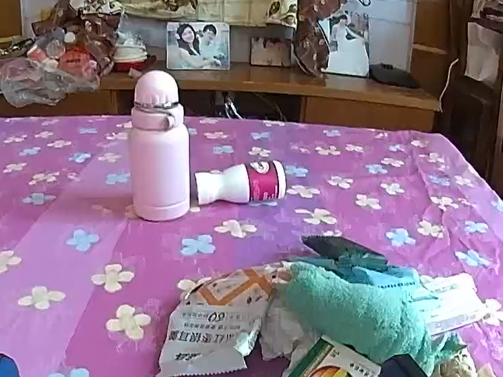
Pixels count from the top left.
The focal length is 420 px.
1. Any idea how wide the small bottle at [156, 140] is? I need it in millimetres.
65 mm.
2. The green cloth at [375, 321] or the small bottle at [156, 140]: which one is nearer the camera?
The green cloth.
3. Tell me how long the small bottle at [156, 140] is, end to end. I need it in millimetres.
170 mm.
